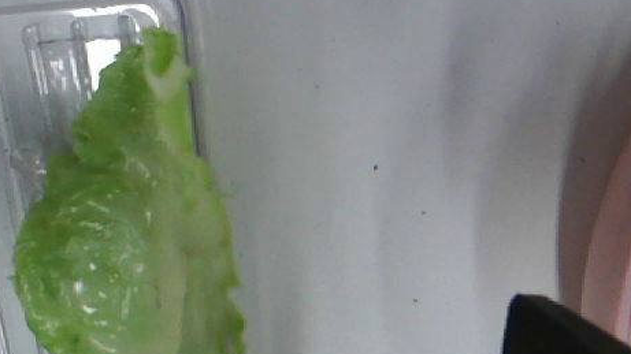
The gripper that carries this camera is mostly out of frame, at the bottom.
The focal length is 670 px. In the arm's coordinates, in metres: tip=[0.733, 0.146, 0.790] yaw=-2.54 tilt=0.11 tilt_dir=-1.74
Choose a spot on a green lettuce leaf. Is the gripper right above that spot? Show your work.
Green lettuce leaf: pixel (127, 278)
Going straight down, the gripper lands at: (226, 240)
Error right in the image: about -0.024 m
Error up in the image: about -0.005 m
Image right, in the arm's axes = (cos(yaw), sin(yaw)) = (cos(-2.54), sin(-2.54)) = (-0.824, -0.566)
Image up, in the arm's axes = (-sin(yaw), cos(yaw)) = (0.566, -0.824)
Move = error right * image right + error up * image up = -0.024 * (-0.824, -0.566) + (-0.005) * (0.566, -0.824) = (0.017, 0.018) m
New position = tip + move = (0.733, 0.146) + (0.017, 0.018) = (0.750, 0.164) m
Length of the move = sqrt(0.017^2 + 0.018^2) = 0.025 m
Lined up (within 0.02 m)? 0.025 >= 0.02, so no
